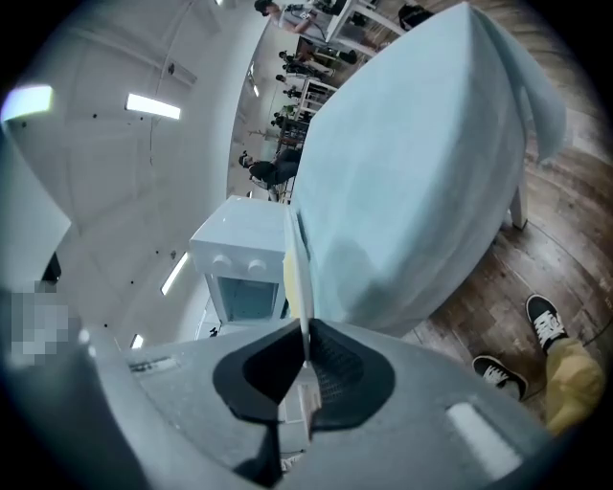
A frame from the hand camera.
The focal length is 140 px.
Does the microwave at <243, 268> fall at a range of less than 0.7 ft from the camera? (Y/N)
N.
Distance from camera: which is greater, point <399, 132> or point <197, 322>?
Point <197, 322>.
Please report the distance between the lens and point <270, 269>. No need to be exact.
1 ft.
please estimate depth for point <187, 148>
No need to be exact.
8 ft.
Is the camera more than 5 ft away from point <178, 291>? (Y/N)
Y.
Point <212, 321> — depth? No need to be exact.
10 ft.
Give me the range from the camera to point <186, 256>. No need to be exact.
9 ft.
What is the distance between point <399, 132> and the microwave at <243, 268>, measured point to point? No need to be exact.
1 ft.
